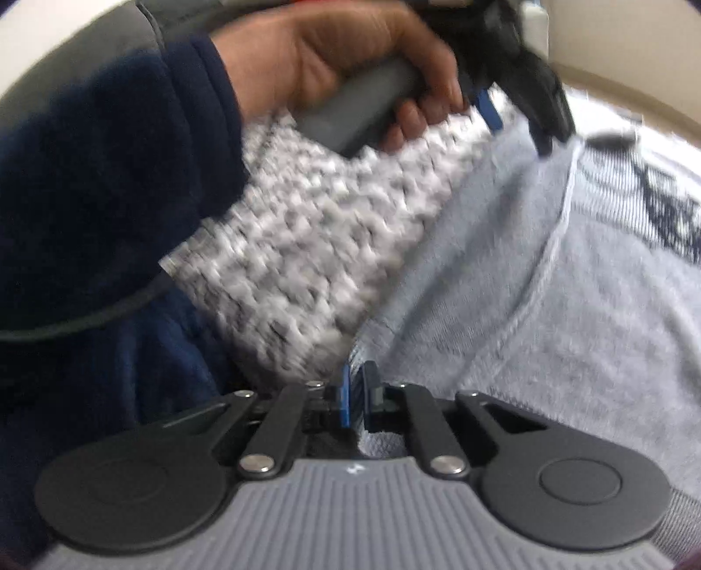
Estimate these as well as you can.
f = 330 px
Question: the depth at the surface at [340, 130]?
Answer: 15.5 centimeters

Question: the depth at the surface at [330, 103]?
Answer: 15.0 centimeters

Question: the depth at the surface at [338, 236]?
Answer: 22.9 centimeters

Question: the depth at the surface at [579, 130]?
Answer: 25.0 centimeters

Question: the depth at the surface at [407, 306]?
Answer: 18.2 centimeters

Question: the depth at the surface at [380, 62]?
Answer: 14.1 centimeters

Question: Give me the range from the camera to the surface at [320, 57].
Answer: 13.6 centimeters

Question: How far is the surface at [340, 130] away from the surface at [338, 236]?
Answer: 8.7 centimeters

